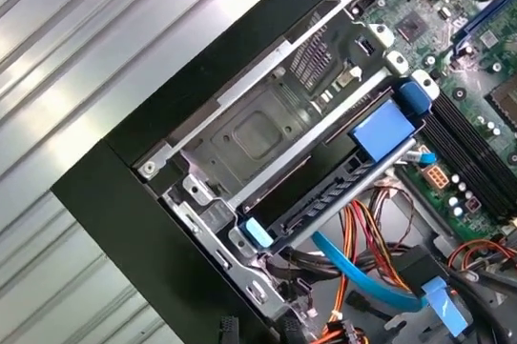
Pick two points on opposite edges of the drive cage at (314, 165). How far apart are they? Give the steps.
True span ≈ 14.0 cm
Edge pixels: (212, 258), (421, 70)
Apparent span = sqrt((421 - 212)^2 + (258 - 70)^2) = 281 px
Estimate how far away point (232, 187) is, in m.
0.346
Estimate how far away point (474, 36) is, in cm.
32.8
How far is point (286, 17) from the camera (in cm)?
17.5
